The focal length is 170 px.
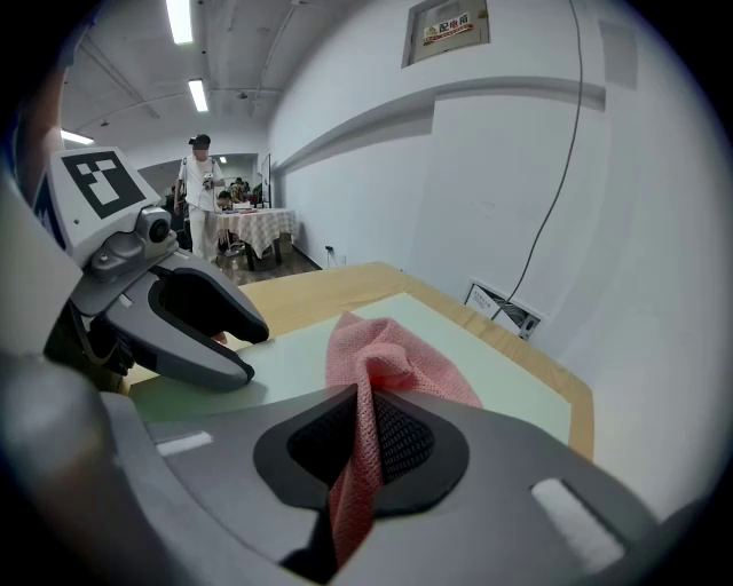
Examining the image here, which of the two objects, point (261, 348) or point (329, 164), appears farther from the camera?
point (329, 164)

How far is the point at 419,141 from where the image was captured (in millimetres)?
703

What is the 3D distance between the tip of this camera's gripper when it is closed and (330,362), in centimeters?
3.2

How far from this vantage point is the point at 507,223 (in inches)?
18.34

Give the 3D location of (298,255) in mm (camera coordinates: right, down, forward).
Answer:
(-1095, -670, 2665)

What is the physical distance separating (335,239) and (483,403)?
5.652 feet

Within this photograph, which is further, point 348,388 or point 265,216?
point 265,216

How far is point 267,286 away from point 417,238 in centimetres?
70.9

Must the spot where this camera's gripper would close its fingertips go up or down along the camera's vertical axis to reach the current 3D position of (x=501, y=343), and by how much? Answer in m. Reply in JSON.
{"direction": "down", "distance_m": 0.029}

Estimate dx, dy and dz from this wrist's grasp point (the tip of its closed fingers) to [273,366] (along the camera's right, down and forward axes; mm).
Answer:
(-64, 1, 12)

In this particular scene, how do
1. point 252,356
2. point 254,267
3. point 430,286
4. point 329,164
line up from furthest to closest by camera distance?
point 254,267 → point 329,164 → point 430,286 → point 252,356

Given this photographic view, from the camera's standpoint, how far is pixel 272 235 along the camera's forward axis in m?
1.79

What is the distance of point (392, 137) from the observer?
82.1 centimetres

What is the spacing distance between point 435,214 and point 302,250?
223.6 cm

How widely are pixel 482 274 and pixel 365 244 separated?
881mm

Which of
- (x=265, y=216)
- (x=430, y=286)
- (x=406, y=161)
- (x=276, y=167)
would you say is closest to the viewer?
(x=430, y=286)

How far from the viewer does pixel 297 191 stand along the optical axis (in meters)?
2.18

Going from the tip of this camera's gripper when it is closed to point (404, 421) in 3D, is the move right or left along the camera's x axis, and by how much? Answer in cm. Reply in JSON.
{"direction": "right", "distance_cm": 2.5}

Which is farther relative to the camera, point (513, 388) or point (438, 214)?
point (438, 214)

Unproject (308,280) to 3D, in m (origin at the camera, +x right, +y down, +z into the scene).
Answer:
(-0.127, -0.036, 0.374)

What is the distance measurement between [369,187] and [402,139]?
39.1cm

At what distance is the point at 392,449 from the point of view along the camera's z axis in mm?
75

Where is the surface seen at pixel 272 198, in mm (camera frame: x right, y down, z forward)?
(-2095, -2204, 3289)

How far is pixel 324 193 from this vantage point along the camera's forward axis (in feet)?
5.22

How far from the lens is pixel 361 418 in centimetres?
9.1

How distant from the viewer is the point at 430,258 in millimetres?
778

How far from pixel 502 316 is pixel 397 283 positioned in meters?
0.38
